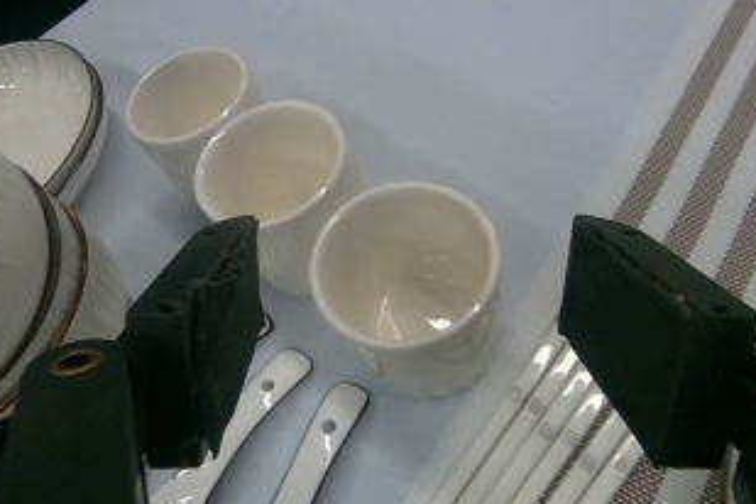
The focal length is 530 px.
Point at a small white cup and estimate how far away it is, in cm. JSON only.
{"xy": [404, 260], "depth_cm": 22.3}
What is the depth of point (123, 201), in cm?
31.4
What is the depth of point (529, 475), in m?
0.19
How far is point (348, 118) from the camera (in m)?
0.31
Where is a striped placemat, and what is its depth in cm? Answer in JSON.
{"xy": [744, 172], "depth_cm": 23.6}
